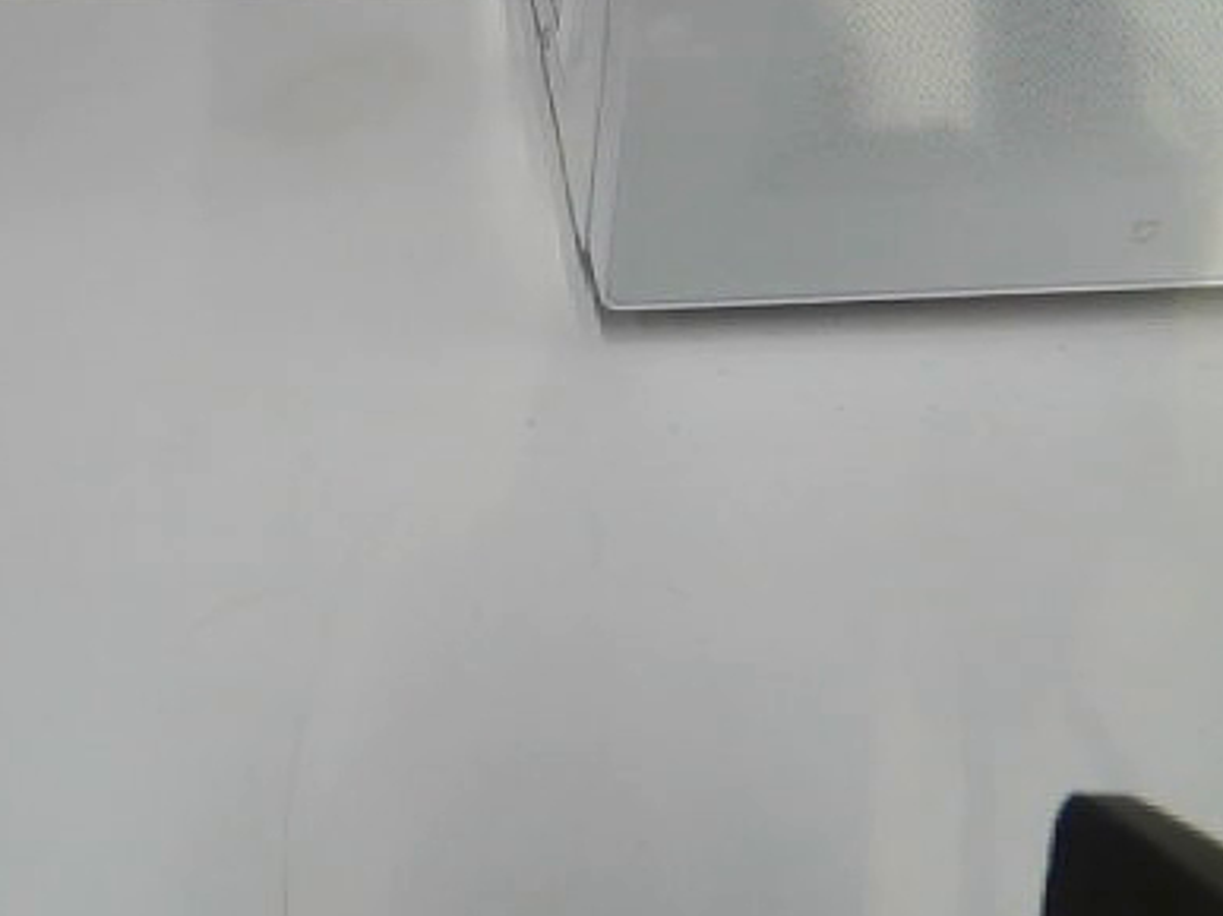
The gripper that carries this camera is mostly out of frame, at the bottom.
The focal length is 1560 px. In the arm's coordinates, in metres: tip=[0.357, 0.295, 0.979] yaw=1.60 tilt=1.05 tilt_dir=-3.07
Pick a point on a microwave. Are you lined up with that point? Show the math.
Microwave: at (984, 55)
Where the gripper would land if lowered vertically: below the image
Error right in the image ~ 0.162 m
Error up in the image ~ 0.337 m
Image right, in the arm's axes = (cos(yaw), sin(yaw)) = (cos(1.60), sin(1.60)) = (-0.029, 1.000)
Image up, in the arm's axes = (-sin(yaw), cos(yaw)) = (-1.000, -0.029)
Move = error right * image right + error up * image up = 0.162 * (-0.029, 1.000) + 0.337 * (-1.000, -0.029) = (-0.342, 0.152) m
Goal = tip + move = (0.357, 0.295) + (-0.342, 0.152) = (0.015, 0.447) m
Length of the move = sqrt((-0.342)**2 + 0.152**2) = 0.374 m
Lined up (within 0.02 m)? 0.374 >= 0.02, so no
